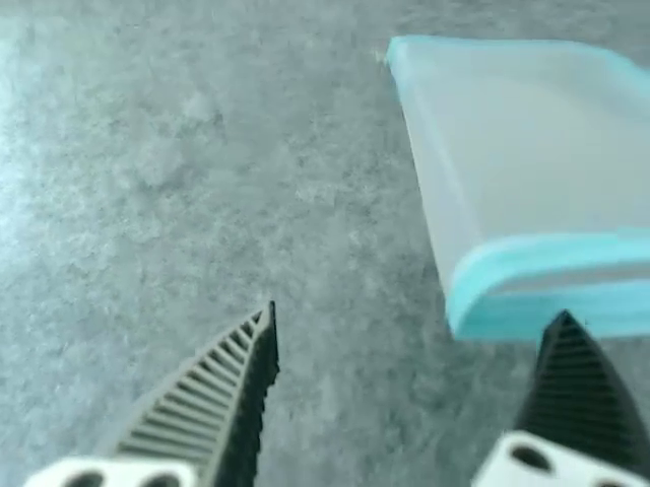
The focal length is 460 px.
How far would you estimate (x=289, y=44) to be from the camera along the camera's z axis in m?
0.289

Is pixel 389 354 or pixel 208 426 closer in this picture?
pixel 208 426

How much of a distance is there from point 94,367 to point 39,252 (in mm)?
74

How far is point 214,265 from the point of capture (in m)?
0.242

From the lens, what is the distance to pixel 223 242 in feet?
0.807

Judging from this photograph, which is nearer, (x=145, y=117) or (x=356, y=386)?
(x=356, y=386)

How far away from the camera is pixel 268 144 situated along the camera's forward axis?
26.4cm

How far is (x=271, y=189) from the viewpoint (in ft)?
0.835

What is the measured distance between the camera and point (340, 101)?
10.64 inches

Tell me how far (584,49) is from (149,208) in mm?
267

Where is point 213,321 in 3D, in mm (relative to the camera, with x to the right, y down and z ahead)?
(-56, 37, 232)

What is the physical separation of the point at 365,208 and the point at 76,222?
6.29 inches

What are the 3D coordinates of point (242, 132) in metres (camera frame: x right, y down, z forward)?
(-0.048, -0.067, 0.268)

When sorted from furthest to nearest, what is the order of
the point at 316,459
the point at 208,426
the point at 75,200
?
the point at 75,200
the point at 316,459
the point at 208,426

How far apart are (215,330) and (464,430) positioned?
0.127 meters

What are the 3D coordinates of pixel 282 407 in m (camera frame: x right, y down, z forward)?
(-0.019, 0.075, 0.216)

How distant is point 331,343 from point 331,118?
130 millimetres

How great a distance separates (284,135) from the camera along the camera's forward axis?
26.5 cm

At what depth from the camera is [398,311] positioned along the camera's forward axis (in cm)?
22.6

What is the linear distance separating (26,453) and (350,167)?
0.215m

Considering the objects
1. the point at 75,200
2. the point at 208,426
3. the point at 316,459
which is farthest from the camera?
the point at 75,200

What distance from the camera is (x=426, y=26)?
28.6 cm

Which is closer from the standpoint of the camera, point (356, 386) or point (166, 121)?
point (356, 386)
